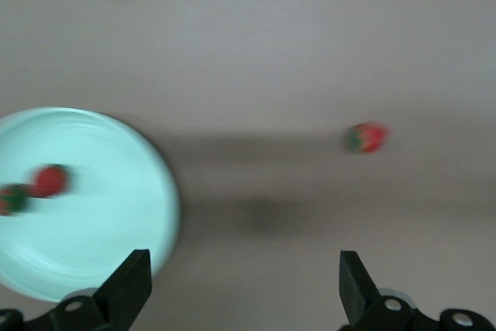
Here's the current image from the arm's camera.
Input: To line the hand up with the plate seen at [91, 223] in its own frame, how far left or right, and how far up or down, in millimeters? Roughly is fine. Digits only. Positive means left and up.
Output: (174, -43)
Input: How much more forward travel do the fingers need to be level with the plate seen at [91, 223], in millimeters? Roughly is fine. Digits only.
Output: 164
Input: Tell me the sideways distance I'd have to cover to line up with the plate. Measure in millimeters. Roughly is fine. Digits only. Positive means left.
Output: 174
